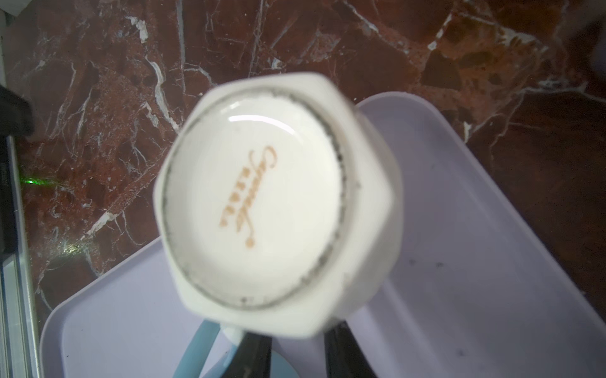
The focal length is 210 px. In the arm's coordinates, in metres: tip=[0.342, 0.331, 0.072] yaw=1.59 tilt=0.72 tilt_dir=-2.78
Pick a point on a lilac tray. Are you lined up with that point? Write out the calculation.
Lilac tray: at (478, 309)
Going straight down, the gripper lands at: (316, 284)
Offset right in the image ≈ 0.094 m
Offset up in the image ≈ -0.008 m
Image right, in the arm's axes = (cos(yaw), sin(yaw)) = (cos(1.59), sin(1.59)) = (-0.019, 1.000)
Image up, in the arm's axes = (-sin(yaw), cos(yaw)) = (-1.000, -0.019)
Move = offset right × image right + offset up × image up = 0.094 × (-0.019, 1.000) + (-0.008) × (-1.000, -0.019) = (0.006, 0.094) m
Target = tip + move = (0.342, 0.331) + (0.006, 0.094) = (0.348, 0.425) m
Distance to move = √(0.006² + 0.094²) = 0.094 m
Lined up (within 0.02 m)? 0.094 ≥ 0.02, so no
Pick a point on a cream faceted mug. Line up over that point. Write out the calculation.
Cream faceted mug: at (278, 189)
Going straight down, the gripper lands at: (316, 284)
Offset right in the image ≈ 0.012 m, ignoring height (the point only appears left of the landing spot because of the viewpoint)
Offset up in the image ≈ 0.041 m
Image right, in the arm's axes = (cos(yaw), sin(yaw)) = (cos(1.59), sin(1.59)) = (-0.019, 1.000)
Image up, in the arm's axes = (-sin(yaw), cos(yaw)) = (-1.000, -0.019)
Move = offset right × image right + offset up × image up = 0.012 × (-0.019, 1.000) + 0.041 × (-1.000, -0.019) = (-0.041, 0.011) m
Target = tip + move = (0.342, 0.331) + (-0.041, 0.011) = (0.301, 0.342) m
Distance to move = √((-0.041)² + 0.011²) = 0.042 m
Lined up before the move (within 0.02 m)? 0.042 ≥ 0.02, so no
